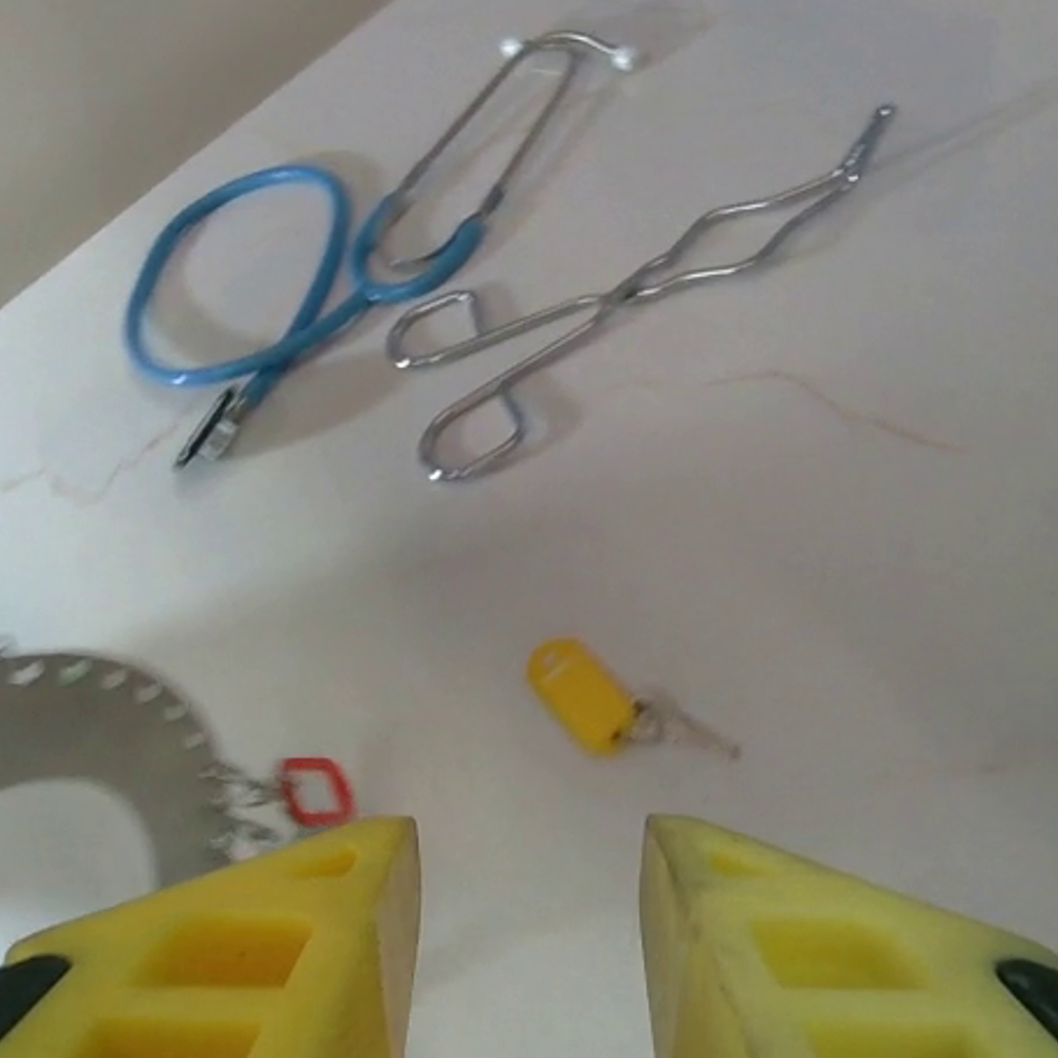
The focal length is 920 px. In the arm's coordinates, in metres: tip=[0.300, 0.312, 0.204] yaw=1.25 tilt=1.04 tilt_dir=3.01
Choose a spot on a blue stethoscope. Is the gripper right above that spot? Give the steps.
Blue stethoscope: pixel (380, 256)
Spot straight below the gripper: (745, 999)
Offset right in the picture ≈ -0.139 m
Offset up in the picture ≈ 0.332 m
Picture right, in the arm's axes = (cos(yaw), sin(yaw)) = (cos(1.25), sin(1.25)) = (0.315, 0.949)
Picture up, in the arm's axes = (-sin(yaw), cos(yaw)) = (-0.949, 0.315)
Move = offset right · picture right + offset up · picture up = -0.139 · (0.315, 0.949) + 0.332 · (-0.949, 0.315) = (-0.359, -0.027) m
New position = tip + move = (0.300, 0.312) + (-0.359, -0.027) = (-0.059, 0.285) m
Distance to move = √((-0.359)² + (-0.027)²) = 0.360 m
Lined up (within 0.02 m)? 0.360 ≥ 0.02, so no
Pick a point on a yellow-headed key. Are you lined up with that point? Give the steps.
Yellow-headed key: pixel (582, 694)
Spot straight below the gripper: (745, 999)
Offset right in the picture ≈ -0.042 m
Offset up in the picture ≈ 0.091 m
Picture right, in the arm's axes = (cos(yaw), sin(yaw)) = (cos(1.25), sin(1.25)) = (0.315, 0.949)
Picture up, in the arm's axes = (-sin(yaw), cos(yaw)) = (-0.949, 0.315)
Move = offset right · picture right + offset up · picture up = -0.042 · (0.315, 0.949) + 0.091 · (-0.949, 0.315) = (-0.100, -0.011) m
New position = tip + move = (0.300, 0.312) + (-0.100, -0.011) = (0.200, 0.301) m
Distance to move = √((-0.100)² + (-0.011)²) = 0.101 m
Lined up (within 0.02 m)? 0.101 ≥ 0.02, so no
